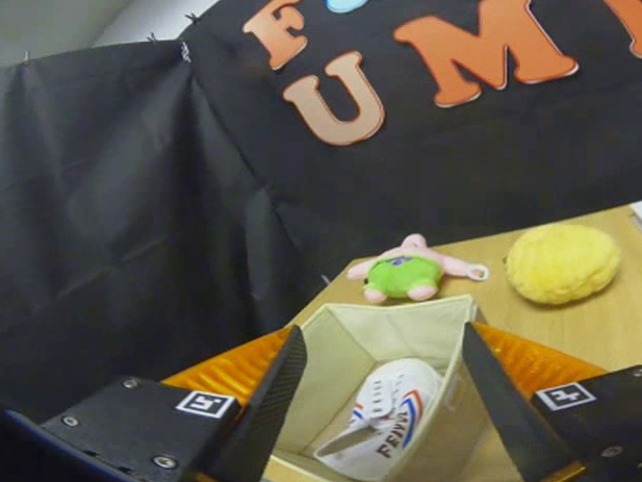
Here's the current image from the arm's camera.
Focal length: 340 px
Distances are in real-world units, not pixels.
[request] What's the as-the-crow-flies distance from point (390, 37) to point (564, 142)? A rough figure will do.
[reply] 37 centimeters
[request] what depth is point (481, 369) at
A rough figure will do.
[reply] 11 centimeters
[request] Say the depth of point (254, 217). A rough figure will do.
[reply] 86 centimeters
